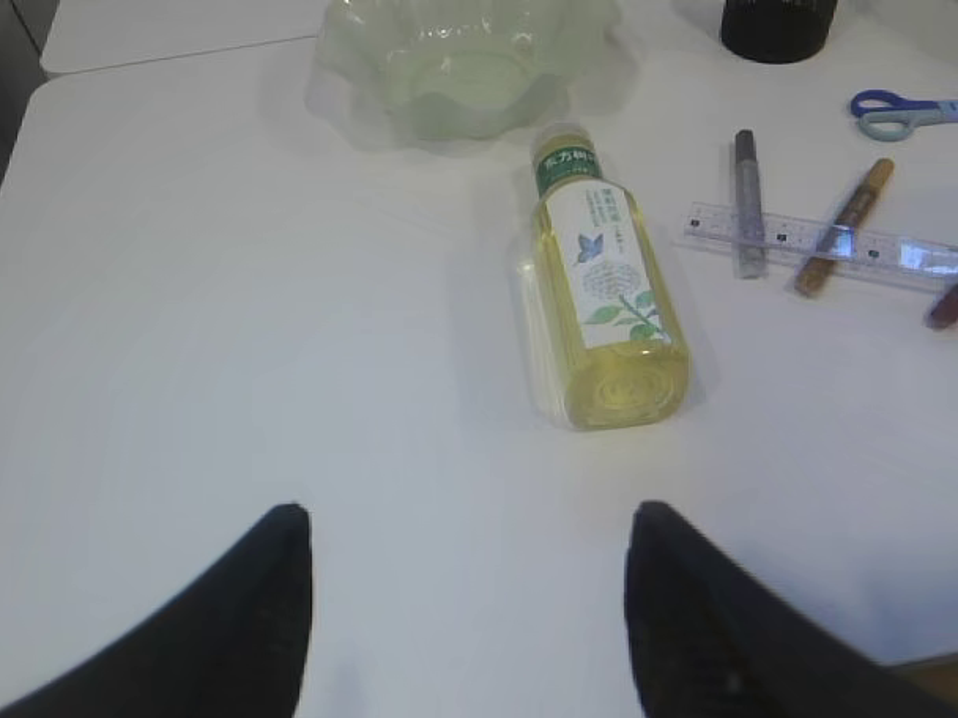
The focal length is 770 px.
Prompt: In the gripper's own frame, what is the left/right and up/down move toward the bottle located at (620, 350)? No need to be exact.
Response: Move 75 mm to the right and 58 mm down.

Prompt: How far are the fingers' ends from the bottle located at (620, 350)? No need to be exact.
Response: About 260 mm from the bottle located at (620, 350).

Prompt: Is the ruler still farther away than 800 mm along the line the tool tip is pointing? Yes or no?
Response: no

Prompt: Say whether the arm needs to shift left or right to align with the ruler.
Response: Right, no doubt.

